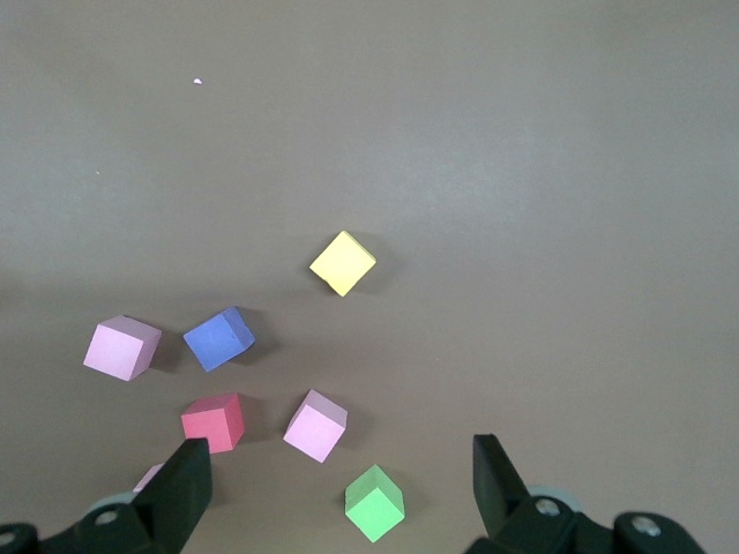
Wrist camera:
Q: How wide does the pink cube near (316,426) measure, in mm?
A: 66 millimetres
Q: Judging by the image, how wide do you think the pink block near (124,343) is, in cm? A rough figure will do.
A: 8 centimetres
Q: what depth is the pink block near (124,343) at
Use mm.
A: 577 millimetres
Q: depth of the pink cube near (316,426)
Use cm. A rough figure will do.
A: 59 centimetres
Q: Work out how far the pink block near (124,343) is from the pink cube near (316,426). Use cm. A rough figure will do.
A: 27 centimetres
